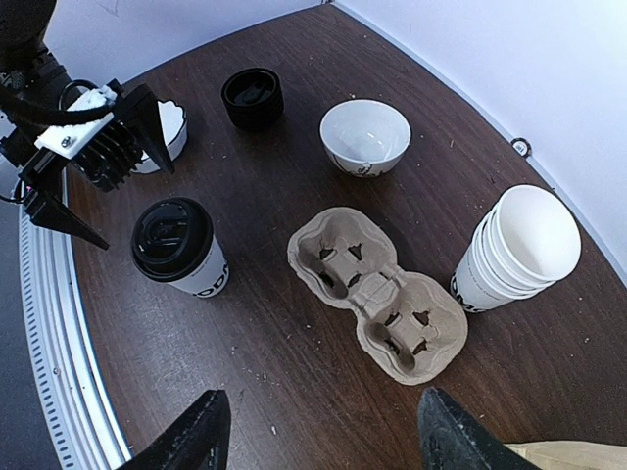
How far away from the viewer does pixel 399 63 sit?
0.575 metres

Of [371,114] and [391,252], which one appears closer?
[391,252]

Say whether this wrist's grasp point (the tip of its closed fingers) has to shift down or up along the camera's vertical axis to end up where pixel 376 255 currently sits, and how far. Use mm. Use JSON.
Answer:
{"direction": "up", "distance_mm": 28}

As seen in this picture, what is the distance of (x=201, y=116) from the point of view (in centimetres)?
52.9

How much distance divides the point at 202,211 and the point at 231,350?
164 mm

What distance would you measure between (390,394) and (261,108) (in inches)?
16.07

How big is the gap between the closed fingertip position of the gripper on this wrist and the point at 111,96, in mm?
232

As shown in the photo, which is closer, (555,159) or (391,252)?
(391,252)

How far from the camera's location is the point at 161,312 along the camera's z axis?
378 mm

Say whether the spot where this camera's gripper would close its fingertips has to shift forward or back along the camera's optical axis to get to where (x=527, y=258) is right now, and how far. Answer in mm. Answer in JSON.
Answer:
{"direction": "forward", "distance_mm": 139}

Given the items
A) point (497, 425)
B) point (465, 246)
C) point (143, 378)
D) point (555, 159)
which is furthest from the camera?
point (555, 159)

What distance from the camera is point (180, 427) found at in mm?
68

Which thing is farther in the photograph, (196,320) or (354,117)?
(354,117)

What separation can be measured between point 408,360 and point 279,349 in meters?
0.143

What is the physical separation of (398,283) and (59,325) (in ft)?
1.536

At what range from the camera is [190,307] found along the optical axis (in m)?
0.380

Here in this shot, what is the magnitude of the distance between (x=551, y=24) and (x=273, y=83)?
0.421 meters

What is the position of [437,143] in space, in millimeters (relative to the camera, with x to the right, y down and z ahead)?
(184, -137, 479)

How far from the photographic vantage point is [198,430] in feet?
0.233

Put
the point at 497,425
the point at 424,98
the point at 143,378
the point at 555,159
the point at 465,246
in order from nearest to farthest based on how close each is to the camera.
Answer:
the point at 497,425 → the point at 143,378 → the point at 465,246 → the point at 555,159 → the point at 424,98

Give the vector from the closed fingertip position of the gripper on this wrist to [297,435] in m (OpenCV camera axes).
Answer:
(-0.024, 0.163, 0.219)

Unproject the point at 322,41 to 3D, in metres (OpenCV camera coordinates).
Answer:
(0.010, -0.398, 0.617)

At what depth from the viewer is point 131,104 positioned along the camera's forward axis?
0.687 ft

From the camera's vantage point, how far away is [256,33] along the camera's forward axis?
0.647 m

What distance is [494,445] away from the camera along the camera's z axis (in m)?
0.058

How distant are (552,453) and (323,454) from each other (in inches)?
9.17

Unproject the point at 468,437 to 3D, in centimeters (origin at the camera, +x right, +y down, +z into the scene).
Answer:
(3.5, 4.8, 6.2)
